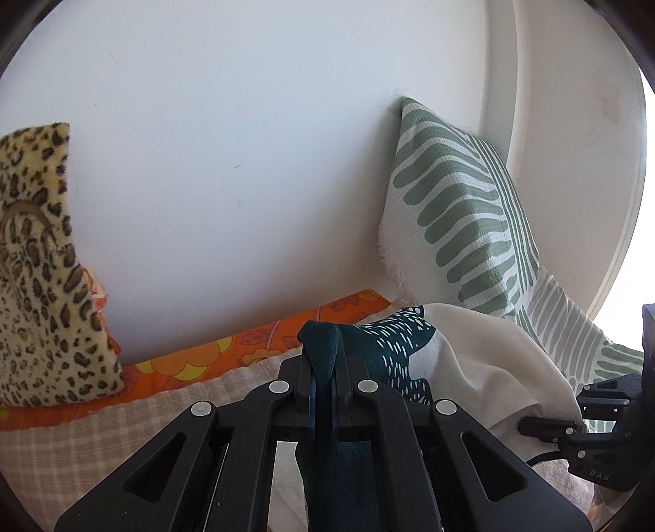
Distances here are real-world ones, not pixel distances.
Quick check: how far is the spot at <386, 226> from the spot at <325, 326>?
Approximately 41.4 centimeters.
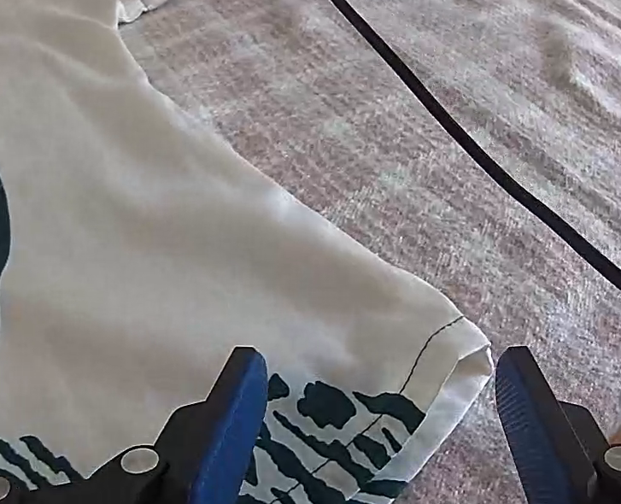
Quick check: how far is the spot at <198, 272> from the spot at <336, 127>?
Approximately 9.3 centimeters.
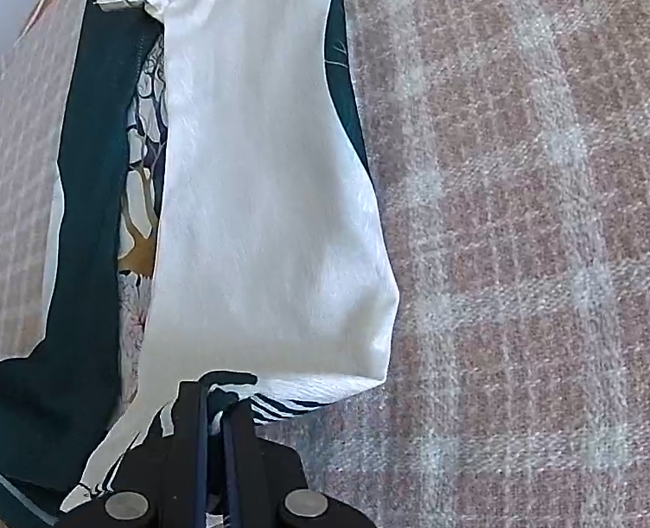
Quick check: how far is the spot at <535, 255> from the spot at <76, 410>?
Approximately 22.7 centimeters.
